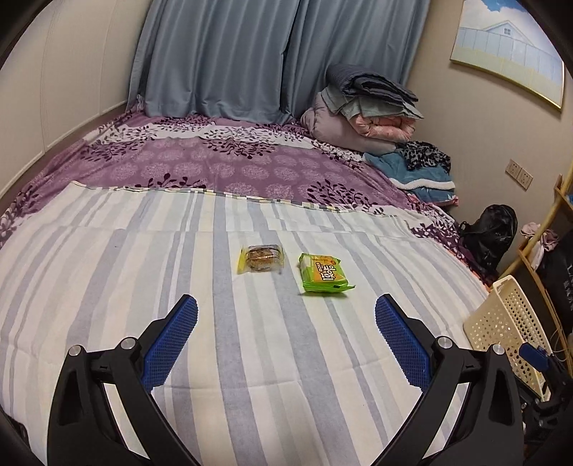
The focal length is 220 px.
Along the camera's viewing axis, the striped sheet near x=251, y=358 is twenty-one centimetres out.
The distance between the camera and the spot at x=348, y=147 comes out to one hundred twenty-one centimetres.
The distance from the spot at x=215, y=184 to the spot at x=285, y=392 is fifty-seven centimetres.
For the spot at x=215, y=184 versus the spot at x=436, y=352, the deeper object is the spot at x=215, y=184.
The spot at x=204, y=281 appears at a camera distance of twenty-eight centimetres.
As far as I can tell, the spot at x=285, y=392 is nineteen centimetres from the camera.
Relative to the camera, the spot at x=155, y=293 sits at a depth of twenty-four centimetres.
